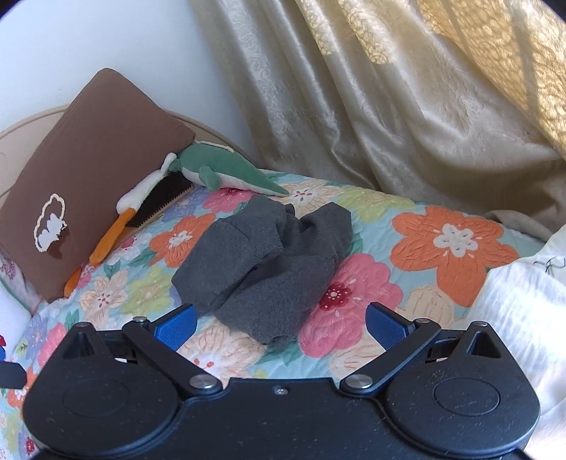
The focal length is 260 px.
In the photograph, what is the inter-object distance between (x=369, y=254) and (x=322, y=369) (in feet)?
0.54

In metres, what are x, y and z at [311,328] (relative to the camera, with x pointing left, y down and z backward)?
(-0.034, 0.092, -0.283)

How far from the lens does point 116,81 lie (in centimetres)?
53.0

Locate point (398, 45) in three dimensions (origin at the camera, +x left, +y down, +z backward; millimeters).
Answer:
(-209, -358, -335)

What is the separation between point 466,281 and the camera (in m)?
0.24

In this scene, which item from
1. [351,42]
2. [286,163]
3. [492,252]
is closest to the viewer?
[492,252]

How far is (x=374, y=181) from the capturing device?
68.6cm

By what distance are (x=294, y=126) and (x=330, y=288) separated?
2.104 ft

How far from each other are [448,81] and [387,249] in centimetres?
31.7

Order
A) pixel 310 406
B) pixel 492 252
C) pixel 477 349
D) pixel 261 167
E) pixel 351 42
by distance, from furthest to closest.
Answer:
pixel 261 167, pixel 351 42, pixel 492 252, pixel 477 349, pixel 310 406

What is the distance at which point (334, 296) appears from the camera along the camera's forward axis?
0.30m

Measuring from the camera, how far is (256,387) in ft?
0.18

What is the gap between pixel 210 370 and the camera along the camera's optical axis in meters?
0.28

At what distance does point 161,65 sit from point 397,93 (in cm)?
83.5

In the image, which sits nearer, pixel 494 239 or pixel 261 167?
pixel 494 239

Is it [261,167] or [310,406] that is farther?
[261,167]

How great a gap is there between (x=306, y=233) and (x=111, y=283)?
45.7cm

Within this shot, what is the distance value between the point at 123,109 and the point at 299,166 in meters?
0.59

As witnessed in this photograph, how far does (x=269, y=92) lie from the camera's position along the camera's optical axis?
750 millimetres

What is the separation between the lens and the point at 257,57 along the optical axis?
0.68 meters

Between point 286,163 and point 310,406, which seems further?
point 286,163

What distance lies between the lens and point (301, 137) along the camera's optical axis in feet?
2.61

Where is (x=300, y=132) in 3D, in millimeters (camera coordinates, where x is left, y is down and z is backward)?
(-61, -361, -788)
